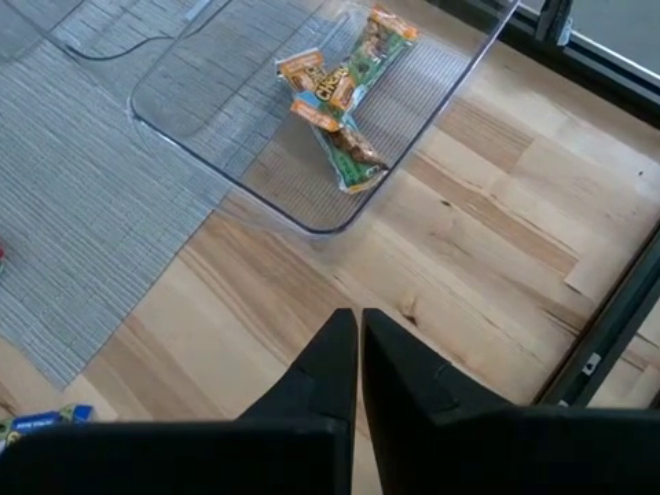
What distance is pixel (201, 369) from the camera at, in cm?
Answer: 30.6 centimetres.
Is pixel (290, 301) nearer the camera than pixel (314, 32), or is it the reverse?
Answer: Pixel (290, 301).
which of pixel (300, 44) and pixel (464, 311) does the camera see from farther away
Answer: Pixel (300, 44).
